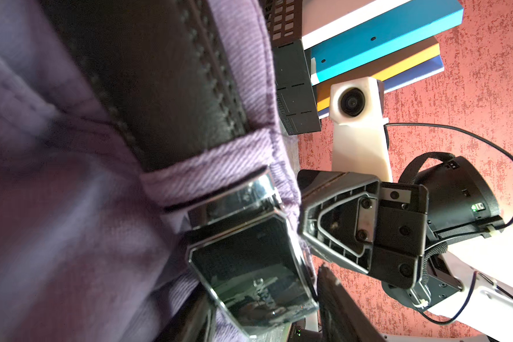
- the silver buckle @ (273, 296) fingertip range: 15 mm
